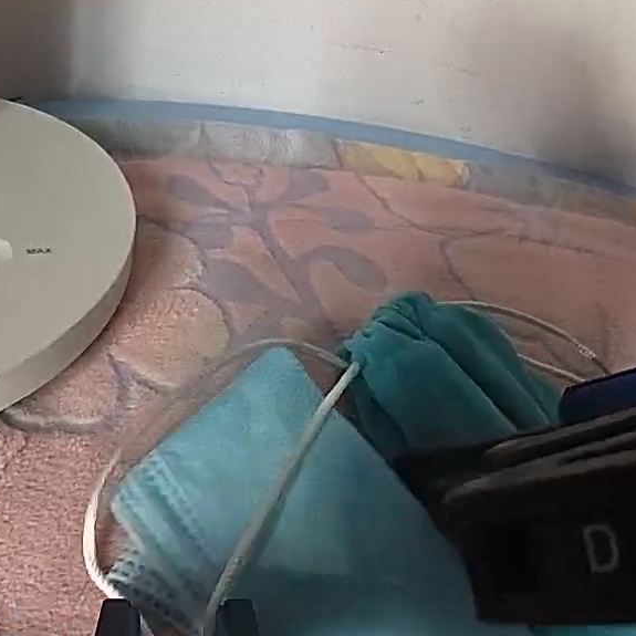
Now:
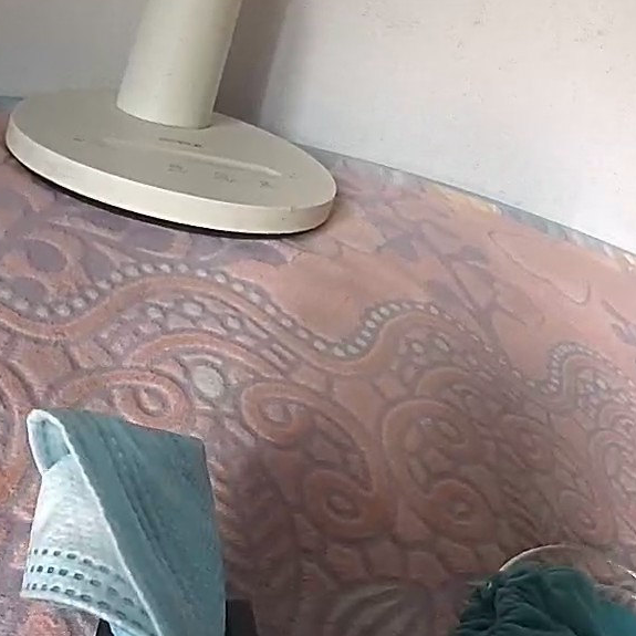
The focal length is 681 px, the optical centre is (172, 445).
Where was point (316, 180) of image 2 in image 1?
[91, 242]
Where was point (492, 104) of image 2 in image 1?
[450, 6]
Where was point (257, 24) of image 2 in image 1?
out of view
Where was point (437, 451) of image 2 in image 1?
out of view
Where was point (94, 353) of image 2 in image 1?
out of view
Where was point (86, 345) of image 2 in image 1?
out of view
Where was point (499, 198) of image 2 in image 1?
[466, 139]
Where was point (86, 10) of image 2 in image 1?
out of view
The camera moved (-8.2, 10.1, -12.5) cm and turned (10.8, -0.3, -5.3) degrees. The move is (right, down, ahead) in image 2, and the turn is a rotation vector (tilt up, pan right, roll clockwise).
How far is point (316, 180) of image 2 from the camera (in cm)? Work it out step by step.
Match in image 1: (91, 242)
Lens distortion: too large to triangulate
Estimated depth ~ 29.6 cm
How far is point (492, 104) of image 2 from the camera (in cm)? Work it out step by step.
Match in image 1: (450, 6)
Lens distortion: too large to triangulate
Estimated depth ~ 38.3 cm
